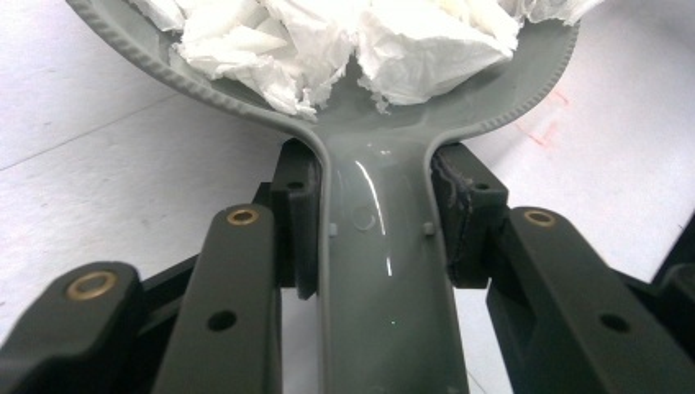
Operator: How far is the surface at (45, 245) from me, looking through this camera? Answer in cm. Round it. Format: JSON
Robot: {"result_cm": 12}
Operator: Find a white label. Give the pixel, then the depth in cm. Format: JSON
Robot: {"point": null, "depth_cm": null}
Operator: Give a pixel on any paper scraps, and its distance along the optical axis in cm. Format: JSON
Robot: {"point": [328, 41], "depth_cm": 9}
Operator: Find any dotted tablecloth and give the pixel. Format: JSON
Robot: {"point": null}
